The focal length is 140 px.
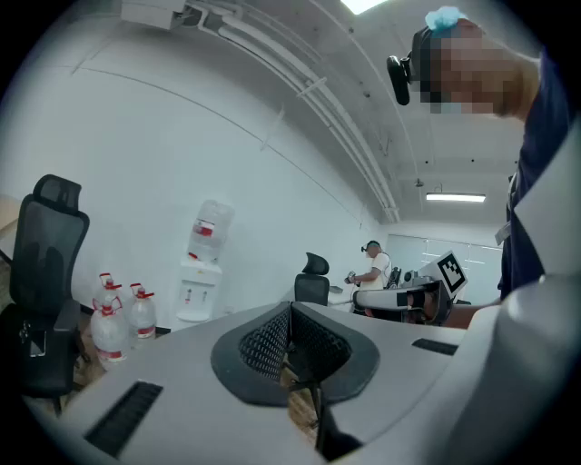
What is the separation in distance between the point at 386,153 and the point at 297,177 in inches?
75.30

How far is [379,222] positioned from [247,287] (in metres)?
3.88

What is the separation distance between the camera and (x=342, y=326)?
64mm

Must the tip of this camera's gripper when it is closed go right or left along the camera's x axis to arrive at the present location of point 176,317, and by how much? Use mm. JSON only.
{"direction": "left", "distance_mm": 790}

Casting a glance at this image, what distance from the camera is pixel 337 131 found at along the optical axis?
57.63 inches

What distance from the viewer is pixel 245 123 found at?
3.728 feet

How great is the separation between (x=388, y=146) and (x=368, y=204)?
4.422 ft

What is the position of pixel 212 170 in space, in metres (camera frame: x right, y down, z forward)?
(-0.663, -0.547, 1.034)

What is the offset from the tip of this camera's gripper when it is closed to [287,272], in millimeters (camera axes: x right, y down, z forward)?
(-35, 430, 1523)

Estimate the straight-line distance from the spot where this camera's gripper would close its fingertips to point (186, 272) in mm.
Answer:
950

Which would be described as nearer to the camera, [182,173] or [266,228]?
[182,173]

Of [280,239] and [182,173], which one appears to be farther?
[280,239]

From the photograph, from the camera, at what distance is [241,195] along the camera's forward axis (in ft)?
3.99

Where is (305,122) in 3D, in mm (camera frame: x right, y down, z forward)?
(223, -1563, 1603)

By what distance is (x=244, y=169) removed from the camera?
3.960 feet

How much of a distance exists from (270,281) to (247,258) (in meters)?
0.41

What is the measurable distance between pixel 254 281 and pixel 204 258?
2.076ft

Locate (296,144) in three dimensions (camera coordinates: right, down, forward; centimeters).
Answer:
(8.6, -112.2, 155.4)

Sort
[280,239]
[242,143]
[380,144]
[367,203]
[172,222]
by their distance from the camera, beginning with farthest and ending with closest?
[367,203]
[380,144]
[280,239]
[242,143]
[172,222]

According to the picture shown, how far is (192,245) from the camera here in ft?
2.76

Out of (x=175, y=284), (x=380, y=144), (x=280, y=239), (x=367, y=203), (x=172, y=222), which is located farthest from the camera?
(x=367, y=203)

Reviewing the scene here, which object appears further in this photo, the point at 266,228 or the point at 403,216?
the point at 403,216

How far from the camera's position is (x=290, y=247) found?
5.345ft

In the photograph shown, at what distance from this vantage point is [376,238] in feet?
11.23

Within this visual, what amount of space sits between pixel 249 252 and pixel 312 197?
3.541ft

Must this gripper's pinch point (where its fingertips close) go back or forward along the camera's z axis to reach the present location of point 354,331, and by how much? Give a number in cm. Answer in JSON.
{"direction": "back", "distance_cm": 5.3}

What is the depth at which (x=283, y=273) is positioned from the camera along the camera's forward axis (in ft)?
5.24
